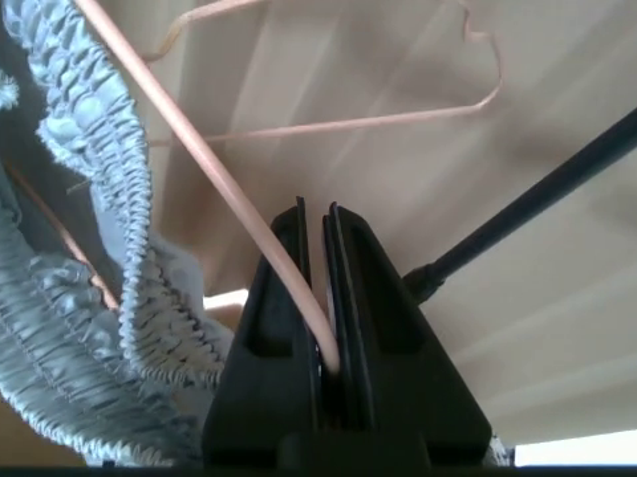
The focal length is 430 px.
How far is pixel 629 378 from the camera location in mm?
837

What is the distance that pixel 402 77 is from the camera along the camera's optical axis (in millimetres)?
517

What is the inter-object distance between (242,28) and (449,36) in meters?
0.249

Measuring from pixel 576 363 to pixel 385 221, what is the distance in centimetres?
49.9

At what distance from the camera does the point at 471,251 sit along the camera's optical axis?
368 millimetres

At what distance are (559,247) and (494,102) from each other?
0.290 metres

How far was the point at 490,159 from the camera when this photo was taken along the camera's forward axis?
587 millimetres

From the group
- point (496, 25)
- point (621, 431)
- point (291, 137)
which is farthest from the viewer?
point (621, 431)

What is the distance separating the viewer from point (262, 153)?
0.685 m

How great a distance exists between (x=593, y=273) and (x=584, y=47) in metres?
0.393

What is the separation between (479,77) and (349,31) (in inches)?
6.13

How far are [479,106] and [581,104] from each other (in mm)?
107

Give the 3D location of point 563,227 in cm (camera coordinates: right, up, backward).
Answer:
(35.7, 1.6, -65.4)

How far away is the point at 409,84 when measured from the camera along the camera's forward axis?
0.522 metres

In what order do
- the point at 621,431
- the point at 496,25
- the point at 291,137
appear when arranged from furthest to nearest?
the point at 621,431 → the point at 291,137 → the point at 496,25

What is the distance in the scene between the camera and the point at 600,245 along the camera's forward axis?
0.665 metres

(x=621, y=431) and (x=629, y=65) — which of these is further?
(x=621, y=431)

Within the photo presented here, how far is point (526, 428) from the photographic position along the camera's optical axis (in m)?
1.123

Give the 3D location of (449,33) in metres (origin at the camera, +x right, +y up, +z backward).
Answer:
(0.138, 0.218, -0.468)

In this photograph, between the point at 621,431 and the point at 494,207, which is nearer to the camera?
the point at 494,207

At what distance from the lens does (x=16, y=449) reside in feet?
2.578

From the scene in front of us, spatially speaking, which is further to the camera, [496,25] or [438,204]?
[438,204]

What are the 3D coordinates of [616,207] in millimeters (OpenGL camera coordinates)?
(401, 42, -608)
